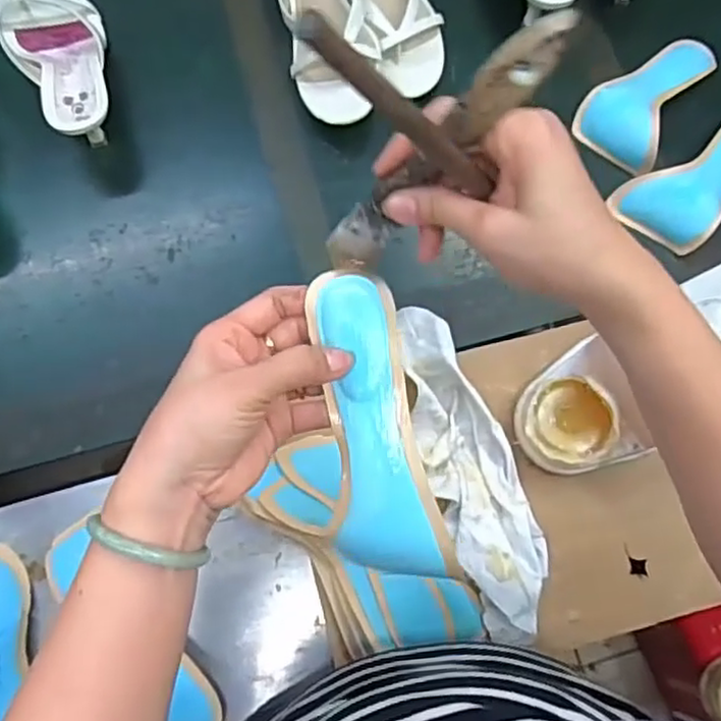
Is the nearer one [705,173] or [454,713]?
[454,713]

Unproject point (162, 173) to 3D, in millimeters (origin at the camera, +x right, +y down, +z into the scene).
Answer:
(-191, -181, 672)

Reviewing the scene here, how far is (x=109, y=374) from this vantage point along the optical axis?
615mm

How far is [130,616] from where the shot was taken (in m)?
0.318

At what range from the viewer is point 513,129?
0.295 meters

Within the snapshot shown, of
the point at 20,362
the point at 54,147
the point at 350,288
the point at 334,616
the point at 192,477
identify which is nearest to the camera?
the point at 192,477

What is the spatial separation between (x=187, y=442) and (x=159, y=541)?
0.164 feet

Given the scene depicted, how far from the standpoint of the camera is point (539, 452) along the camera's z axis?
0.541 metres

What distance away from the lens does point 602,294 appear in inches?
12.11

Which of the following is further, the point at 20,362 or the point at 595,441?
the point at 20,362

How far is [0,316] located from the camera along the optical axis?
62.4 centimetres

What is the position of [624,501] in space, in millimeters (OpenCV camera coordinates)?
(212, 113, 554)

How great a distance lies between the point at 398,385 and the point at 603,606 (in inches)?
12.07

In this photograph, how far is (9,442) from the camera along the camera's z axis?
0.588m

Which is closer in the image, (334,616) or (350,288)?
(350,288)

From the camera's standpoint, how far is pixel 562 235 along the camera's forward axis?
0.994ft

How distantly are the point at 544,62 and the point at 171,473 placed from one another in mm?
235

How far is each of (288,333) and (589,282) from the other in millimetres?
159

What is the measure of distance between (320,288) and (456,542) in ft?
0.868

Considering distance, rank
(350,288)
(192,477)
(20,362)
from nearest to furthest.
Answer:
(192,477) < (350,288) < (20,362)

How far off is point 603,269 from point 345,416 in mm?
147

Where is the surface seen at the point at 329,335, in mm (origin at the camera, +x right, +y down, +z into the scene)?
(-16, -13, 366)

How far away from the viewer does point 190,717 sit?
0.503m
